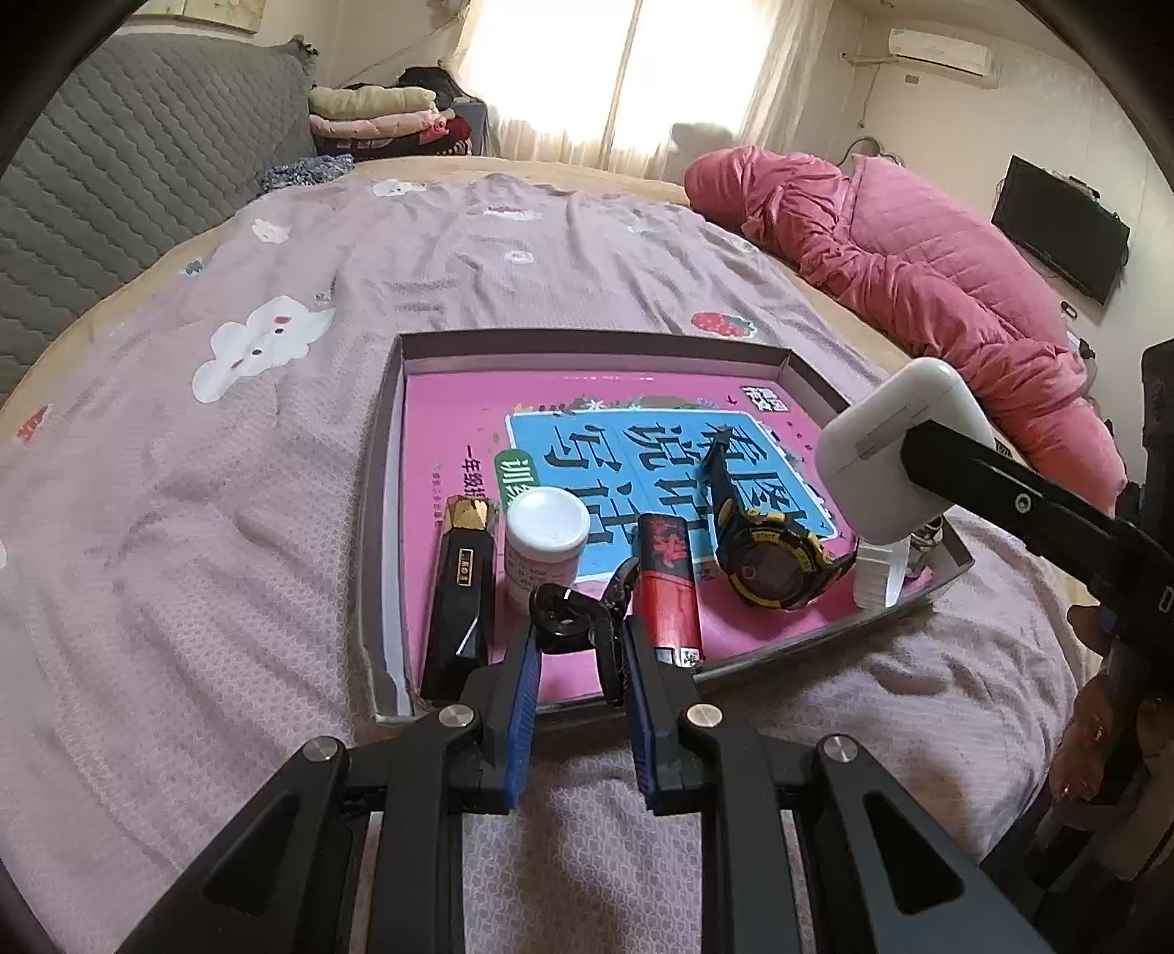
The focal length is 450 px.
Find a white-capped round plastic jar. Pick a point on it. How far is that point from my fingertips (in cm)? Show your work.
Where the fingertips would meet: pixel (581, 631), depth: about 13.1 cm
White-capped round plastic jar: pixel (548, 521), depth: about 14.0 cm
Forward = object depth - fingertip depth = 14.0 - 13.1 = 0.9 cm
Right of the fingertips: about -1.0 cm
Down from the fingertips: about -3.2 cm
Total distance = sqrt(forward^2 + right^2 + down^2) = sqrt(0.9^2 + (-1.0)^2 + (-3.2)^2) = 3.5 cm
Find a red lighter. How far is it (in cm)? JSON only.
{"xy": [666, 591], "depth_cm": 17.1}
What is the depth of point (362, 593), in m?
0.129
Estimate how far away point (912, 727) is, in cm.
16.1
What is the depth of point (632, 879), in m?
0.112
